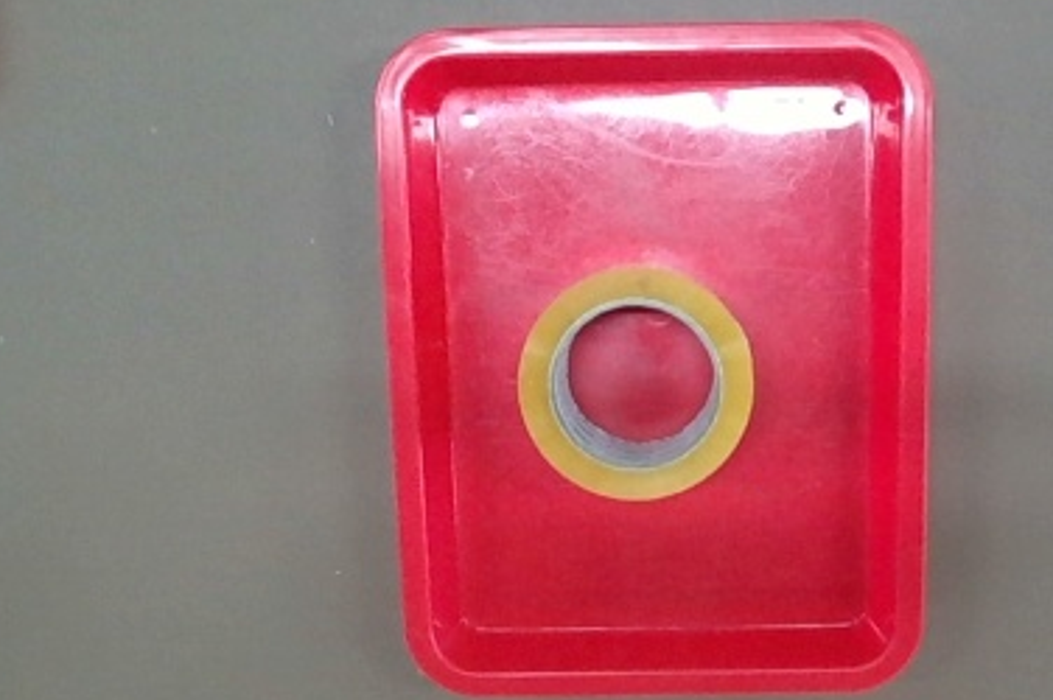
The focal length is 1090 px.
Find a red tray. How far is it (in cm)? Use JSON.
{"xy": [656, 231], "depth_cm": 55.1}
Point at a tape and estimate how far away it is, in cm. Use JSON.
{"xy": [620, 469], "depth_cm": 51.9}
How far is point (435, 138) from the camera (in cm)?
54.2
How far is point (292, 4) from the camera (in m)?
0.54
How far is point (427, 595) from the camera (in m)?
0.55
